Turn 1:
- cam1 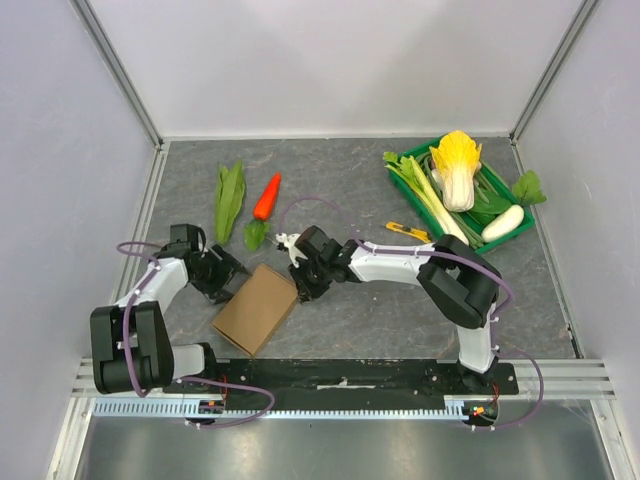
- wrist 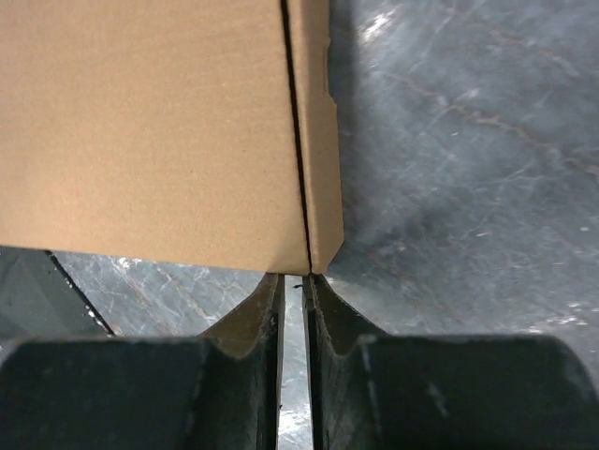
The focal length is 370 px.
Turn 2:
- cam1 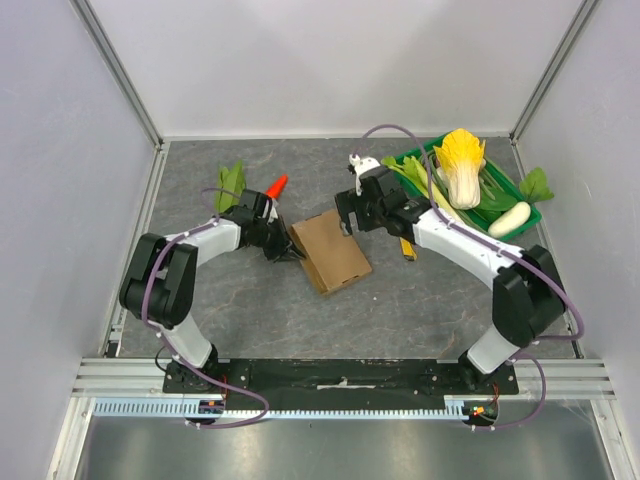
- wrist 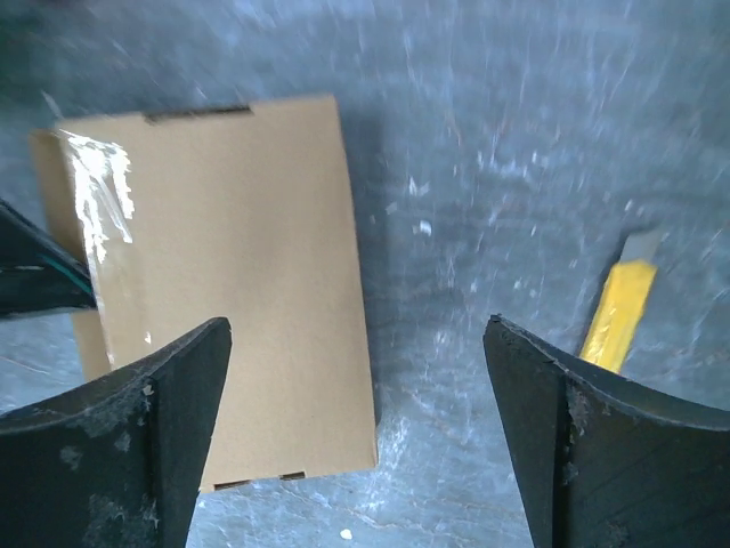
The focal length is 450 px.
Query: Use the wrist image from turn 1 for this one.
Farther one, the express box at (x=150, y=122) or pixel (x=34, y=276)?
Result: Pixel (x=34, y=276)
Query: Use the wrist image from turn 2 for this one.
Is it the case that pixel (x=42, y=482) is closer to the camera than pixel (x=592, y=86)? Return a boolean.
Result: True
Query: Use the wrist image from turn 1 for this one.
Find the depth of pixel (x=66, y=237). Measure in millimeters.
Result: 161 mm
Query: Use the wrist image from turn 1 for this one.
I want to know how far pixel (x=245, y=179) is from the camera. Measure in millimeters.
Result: 118 mm
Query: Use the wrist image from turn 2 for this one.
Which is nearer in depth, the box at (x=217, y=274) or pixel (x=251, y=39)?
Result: The box at (x=217, y=274)
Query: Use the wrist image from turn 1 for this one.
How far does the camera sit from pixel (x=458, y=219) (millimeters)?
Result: 126 mm
